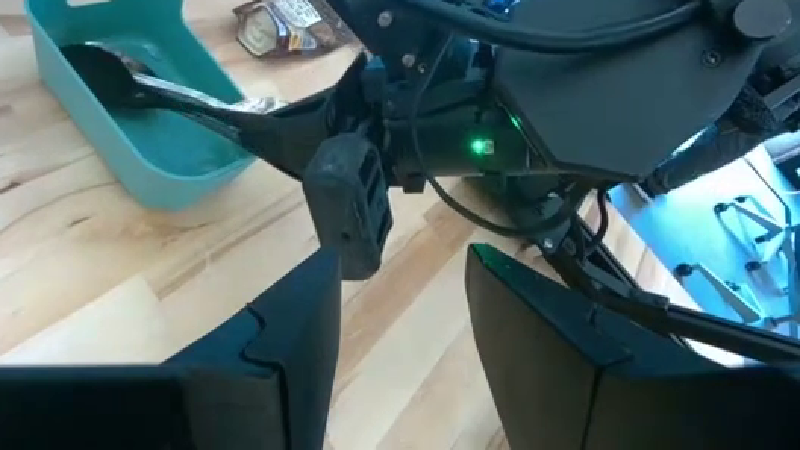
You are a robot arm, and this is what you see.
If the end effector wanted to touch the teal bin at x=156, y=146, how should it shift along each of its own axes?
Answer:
Left by 152 millimeters, down by 34 millimeters and forward by 220 millimeters
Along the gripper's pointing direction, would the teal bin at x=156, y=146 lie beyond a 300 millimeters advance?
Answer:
Nope
